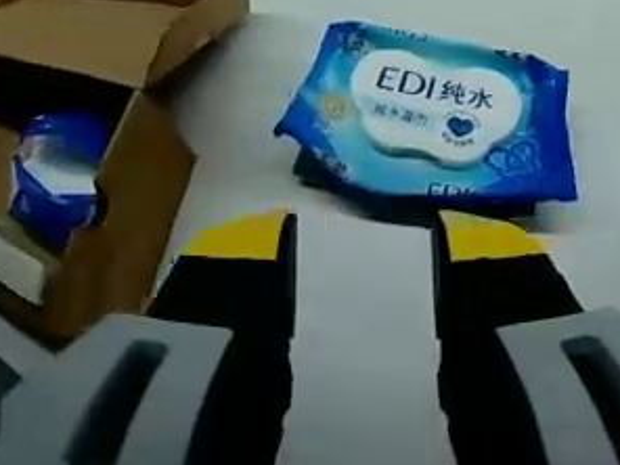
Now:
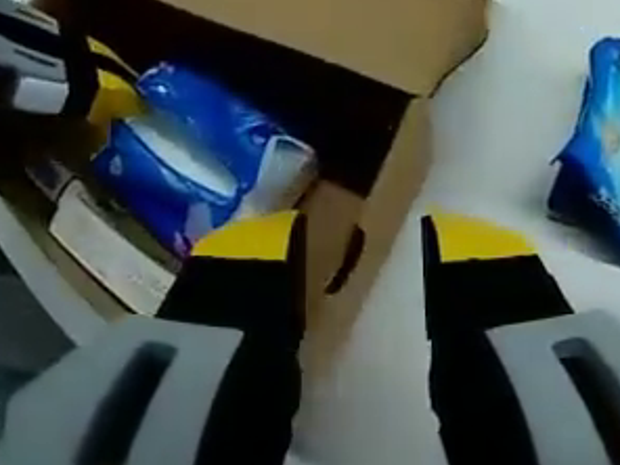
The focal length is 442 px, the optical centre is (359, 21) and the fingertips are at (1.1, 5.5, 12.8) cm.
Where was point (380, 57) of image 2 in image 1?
[121, 65]
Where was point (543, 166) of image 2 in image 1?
[277, 138]
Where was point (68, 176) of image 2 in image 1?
out of view
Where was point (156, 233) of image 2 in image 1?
[29, 232]
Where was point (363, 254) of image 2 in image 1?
[110, 210]
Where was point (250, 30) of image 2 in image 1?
[47, 63]
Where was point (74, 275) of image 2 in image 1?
out of view
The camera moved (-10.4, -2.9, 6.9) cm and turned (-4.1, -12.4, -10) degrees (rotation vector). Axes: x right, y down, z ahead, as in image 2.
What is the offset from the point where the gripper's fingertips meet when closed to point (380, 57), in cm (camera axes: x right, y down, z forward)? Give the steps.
Match in image 1: (121, 65)
Lens distortion: too large to triangulate
Depth: about 21.1 cm
Right of the camera = (x - centre x) * depth / focal length = (380 - 359) * 21.1 / 442 = 1.0 cm
Down from the camera = (y - centre y) * depth / focal length = (57 - 21) * 21.1 / 442 = 1.7 cm
Offset = (right, down, depth) - fingertips = (1.0, 1.7, 21.1) - (1.1, 5.5, 12.8) = (-0.1, -3.8, 8.3) cm
Between the fingers? no
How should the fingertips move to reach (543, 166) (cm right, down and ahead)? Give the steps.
Match in image 1: (277, 138)
Lens distortion: too large to triangulate
Depth: about 23.9 cm
Right of the camera: about 11.0 cm
Down from the camera: about 8.7 cm
Offset = (right, down, depth) - fingertips = (11.0, 8.7, 23.9) - (1.1, 5.5, 12.8) = (9.9, 3.2, 11.1) cm
Between the fingers? no
